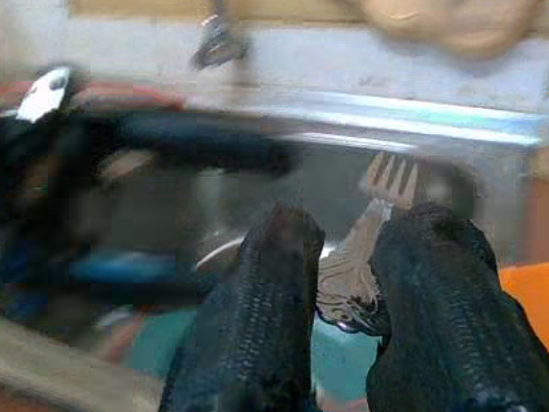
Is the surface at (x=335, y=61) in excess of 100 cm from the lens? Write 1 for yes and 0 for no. 0
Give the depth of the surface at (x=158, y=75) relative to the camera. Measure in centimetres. About 77.4 cm
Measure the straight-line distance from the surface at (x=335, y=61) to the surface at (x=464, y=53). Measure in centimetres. About 15.6 cm
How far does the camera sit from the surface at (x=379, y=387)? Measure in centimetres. About 8.4 cm
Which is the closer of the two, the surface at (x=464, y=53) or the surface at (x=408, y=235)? The surface at (x=408, y=235)
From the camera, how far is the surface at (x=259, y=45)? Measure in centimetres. About 68.0 cm
